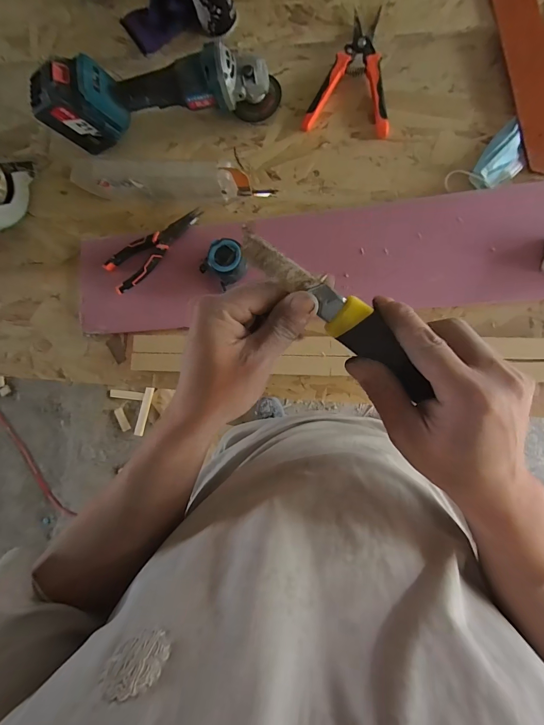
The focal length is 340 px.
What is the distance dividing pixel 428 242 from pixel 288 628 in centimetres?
51.7

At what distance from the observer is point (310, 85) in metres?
0.572

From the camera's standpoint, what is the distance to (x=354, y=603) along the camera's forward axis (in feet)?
0.612

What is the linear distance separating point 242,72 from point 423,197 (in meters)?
0.334

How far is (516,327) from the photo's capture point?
48.9cm

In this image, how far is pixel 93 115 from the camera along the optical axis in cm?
53.1

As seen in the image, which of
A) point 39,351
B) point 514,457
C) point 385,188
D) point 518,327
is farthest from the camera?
point 39,351

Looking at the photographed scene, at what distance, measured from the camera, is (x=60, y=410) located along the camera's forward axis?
145.5cm

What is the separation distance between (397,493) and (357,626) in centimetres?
10.7

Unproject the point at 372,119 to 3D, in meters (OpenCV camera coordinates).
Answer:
(0.162, -0.391, 0.544)

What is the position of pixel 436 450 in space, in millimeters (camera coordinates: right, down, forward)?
(98, 52, 202)

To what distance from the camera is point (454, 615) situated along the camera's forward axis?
17.7 cm

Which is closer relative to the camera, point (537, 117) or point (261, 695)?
point (261, 695)

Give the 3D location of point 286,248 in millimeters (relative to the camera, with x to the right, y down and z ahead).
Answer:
(23, -183, 541)

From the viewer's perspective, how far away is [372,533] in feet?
0.736

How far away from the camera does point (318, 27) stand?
0.567 metres

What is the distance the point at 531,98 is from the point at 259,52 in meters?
0.439

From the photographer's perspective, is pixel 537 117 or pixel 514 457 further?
pixel 537 117

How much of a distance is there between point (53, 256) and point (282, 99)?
486 millimetres

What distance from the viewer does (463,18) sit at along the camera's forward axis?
0.531 m

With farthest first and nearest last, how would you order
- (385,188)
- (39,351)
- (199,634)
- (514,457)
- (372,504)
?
(39,351) → (385,188) → (372,504) → (514,457) → (199,634)

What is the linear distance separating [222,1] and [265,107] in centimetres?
16.2

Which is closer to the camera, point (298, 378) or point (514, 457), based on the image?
point (514, 457)
